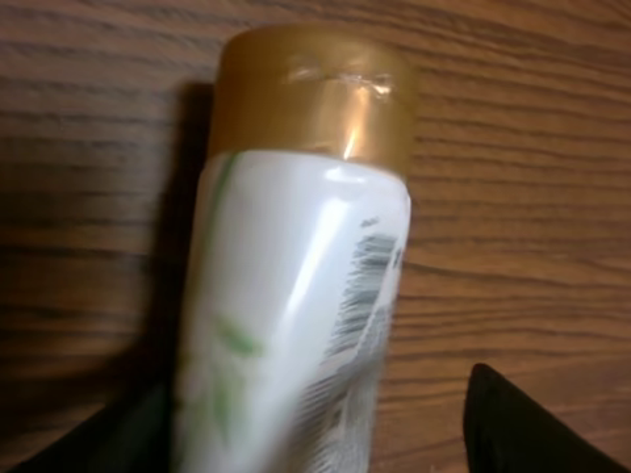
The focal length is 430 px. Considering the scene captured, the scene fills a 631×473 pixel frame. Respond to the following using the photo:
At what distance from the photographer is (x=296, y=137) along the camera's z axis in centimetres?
7.9

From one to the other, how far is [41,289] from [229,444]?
6.0 cm

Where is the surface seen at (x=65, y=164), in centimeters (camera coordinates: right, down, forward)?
(-5.9, -1.7, 10.0)

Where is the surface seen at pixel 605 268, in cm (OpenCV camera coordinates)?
(14.7, 1.6, 21.4)

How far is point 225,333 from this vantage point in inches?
2.96

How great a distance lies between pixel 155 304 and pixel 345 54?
0.251 feet

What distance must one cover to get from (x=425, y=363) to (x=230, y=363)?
0.102 m

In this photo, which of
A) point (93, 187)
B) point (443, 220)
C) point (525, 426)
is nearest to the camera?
point (525, 426)

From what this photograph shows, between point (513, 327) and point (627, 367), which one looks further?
point (627, 367)

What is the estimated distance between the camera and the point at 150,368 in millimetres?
111

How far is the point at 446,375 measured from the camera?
6.39 inches

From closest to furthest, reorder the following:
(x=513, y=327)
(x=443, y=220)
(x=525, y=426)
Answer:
(x=525, y=426) < (x=443, y=220) < (x=513, y=327)

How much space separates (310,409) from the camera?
77 millimetres

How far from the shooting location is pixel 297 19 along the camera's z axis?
128mm

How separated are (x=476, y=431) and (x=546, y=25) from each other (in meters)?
0.181

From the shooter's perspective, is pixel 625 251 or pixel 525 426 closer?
pixel 525 426

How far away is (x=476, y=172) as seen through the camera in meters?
0.167

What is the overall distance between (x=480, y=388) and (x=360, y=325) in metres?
0.026

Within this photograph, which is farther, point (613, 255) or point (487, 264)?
point (613, 255)

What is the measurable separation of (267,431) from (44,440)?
63mm

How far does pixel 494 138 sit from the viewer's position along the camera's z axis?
0.562 feet

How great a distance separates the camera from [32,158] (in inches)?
3.82

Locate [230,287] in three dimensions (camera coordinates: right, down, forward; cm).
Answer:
(-1.5, 0.9, 7.6)
